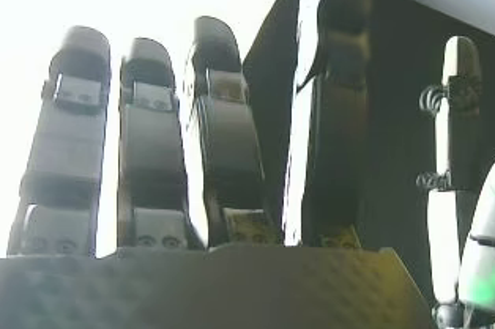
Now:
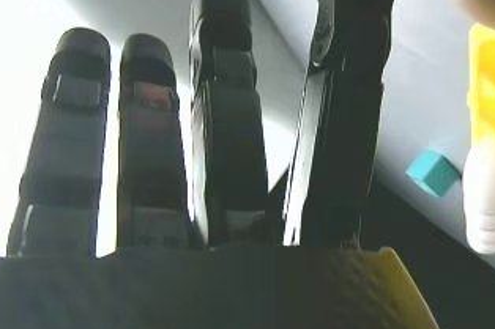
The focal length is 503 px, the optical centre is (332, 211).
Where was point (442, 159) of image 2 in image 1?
out of view
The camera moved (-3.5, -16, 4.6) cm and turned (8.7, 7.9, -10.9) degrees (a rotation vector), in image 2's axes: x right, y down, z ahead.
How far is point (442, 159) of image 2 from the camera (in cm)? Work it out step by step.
Match in image 1: out of view, so can't triangulate
Depth ≈ 42.3 cm
